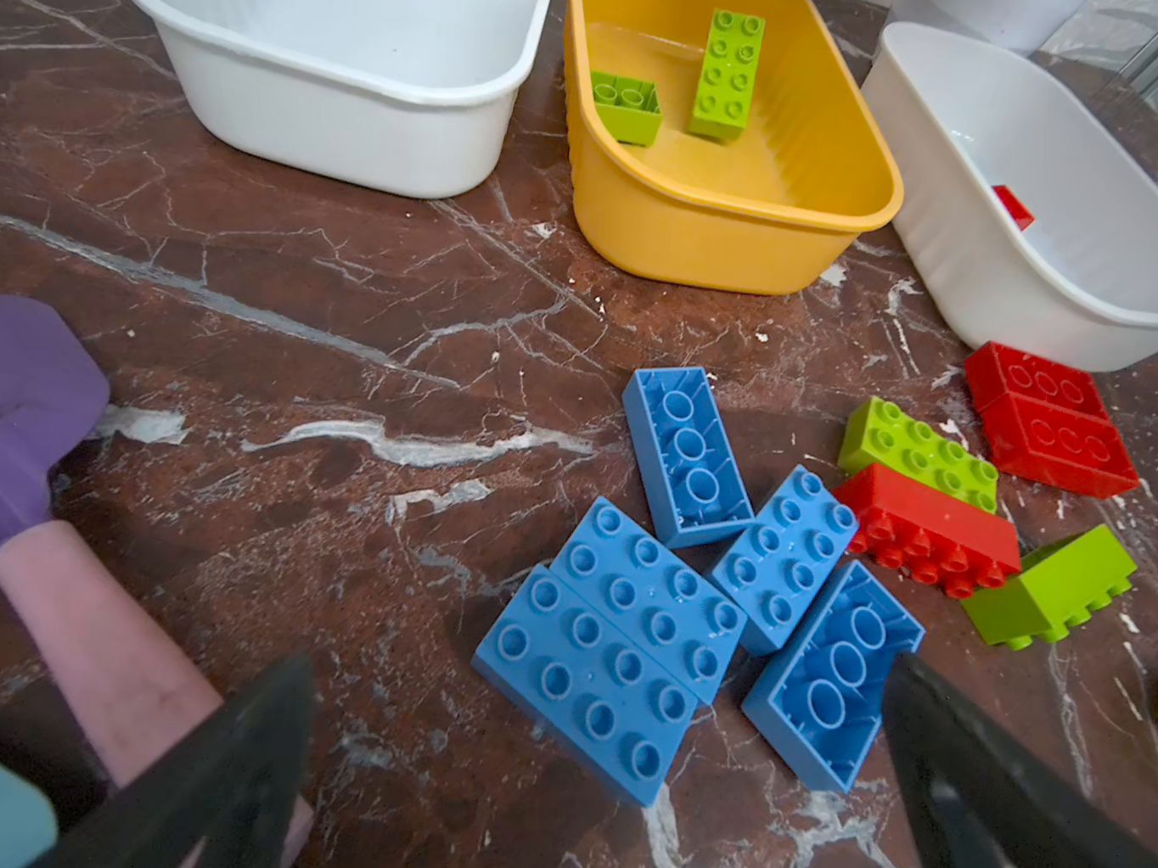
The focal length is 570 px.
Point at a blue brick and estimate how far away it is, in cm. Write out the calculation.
Location: (679, 439)
Opposite edges: (665, 369), (708, 541)
Apparent size = sqrt((708 - 665)^2 + (541 - 369)^2) = 177 px
Real size ≈ 6.8 cm
Depth = focal length * real size / apparent size = 570 * 6.8 / 177 = 21.9 cm
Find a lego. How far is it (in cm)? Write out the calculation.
Location: (815, 694)
Opposite edges: (786, 762), (892, 596)
Apparent size = sqrt((892 - 786)^2 + (762 - 596)^2) = 197 px
Real size ≈ 6.9 cm
Depth = focal length * real size / apparent size = 570 * 6.9 / 197 = 20.0 cm
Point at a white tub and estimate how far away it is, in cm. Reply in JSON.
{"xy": [1143, 266], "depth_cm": 36.2}
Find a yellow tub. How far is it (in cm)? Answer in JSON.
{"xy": [742, 213], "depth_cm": 24.5}
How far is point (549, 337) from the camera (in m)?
0.259
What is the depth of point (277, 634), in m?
0.174
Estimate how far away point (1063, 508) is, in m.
0.289
